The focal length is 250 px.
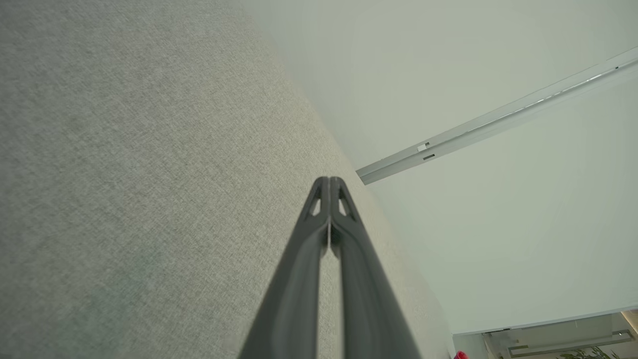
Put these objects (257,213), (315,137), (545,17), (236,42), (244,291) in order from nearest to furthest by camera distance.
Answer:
(244,291)
(257,213)
(236,42)
(315,137)
(545,17)

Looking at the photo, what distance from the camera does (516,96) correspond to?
2.012 ft

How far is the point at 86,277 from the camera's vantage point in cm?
10.9

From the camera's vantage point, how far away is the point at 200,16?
254 mm

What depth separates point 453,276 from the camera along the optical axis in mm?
981

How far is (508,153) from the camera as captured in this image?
696mm

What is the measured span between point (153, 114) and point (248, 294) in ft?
0.471

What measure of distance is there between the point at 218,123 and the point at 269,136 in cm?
6.4

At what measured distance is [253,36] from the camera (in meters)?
0.340

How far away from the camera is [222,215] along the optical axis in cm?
17.9

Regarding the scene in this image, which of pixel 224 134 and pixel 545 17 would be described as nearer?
pixel 224 134

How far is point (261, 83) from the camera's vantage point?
0.980 feet

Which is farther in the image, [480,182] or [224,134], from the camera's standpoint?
[480,182]

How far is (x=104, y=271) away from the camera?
115 millimetres

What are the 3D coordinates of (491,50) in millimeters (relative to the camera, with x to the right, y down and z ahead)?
(415, -289, 575)

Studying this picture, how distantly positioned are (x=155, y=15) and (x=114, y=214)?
0.178 m

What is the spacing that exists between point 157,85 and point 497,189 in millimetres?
908

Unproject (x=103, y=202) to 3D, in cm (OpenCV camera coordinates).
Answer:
(-11.6, 1.7, 12.5)

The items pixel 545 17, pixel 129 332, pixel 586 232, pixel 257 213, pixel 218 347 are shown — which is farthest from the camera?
pixel 586 232

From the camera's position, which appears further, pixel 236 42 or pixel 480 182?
pixel 480 182

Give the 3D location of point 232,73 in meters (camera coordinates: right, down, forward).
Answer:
(-0.093, -0.103, 0.257)

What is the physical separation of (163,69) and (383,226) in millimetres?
416

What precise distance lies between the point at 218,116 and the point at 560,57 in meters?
0.774
